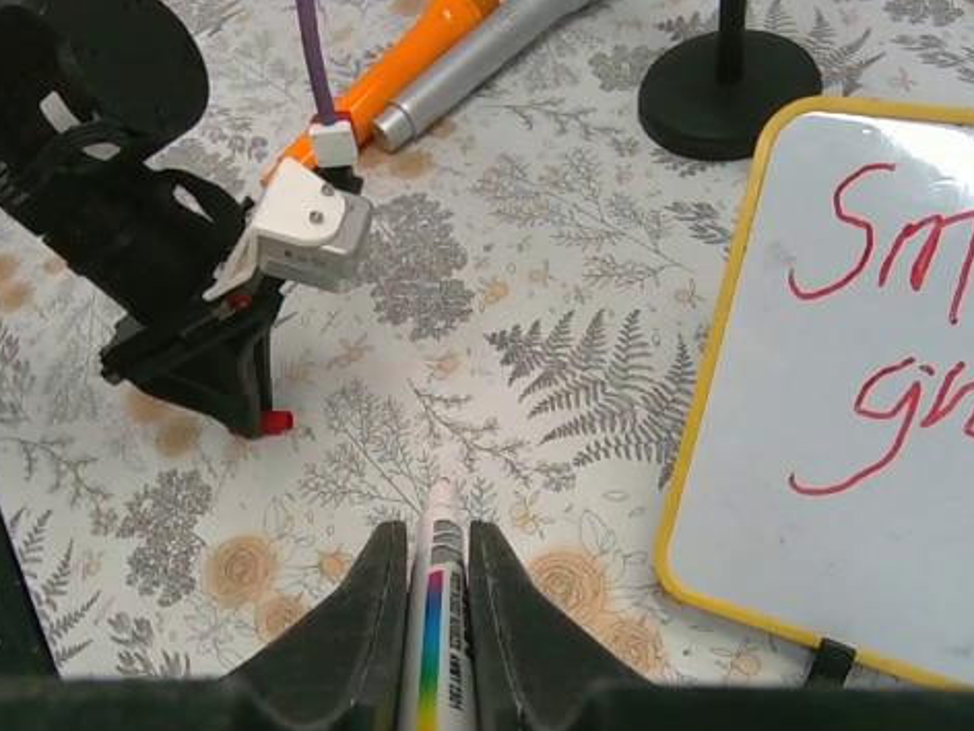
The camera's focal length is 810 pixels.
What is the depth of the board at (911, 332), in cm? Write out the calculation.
True size ≈ 21.3 cm
Edges: (882, 667), (931, 108)
Apparent size = √((931 - 882)² + (667 - 108)²) = 561 px
Depth = focal length × true size / apparent size = 810 × 21.3 / 561 = 30.8 cm
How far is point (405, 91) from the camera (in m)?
0.573
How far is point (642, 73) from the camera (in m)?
0.571
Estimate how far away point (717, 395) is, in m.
0.336
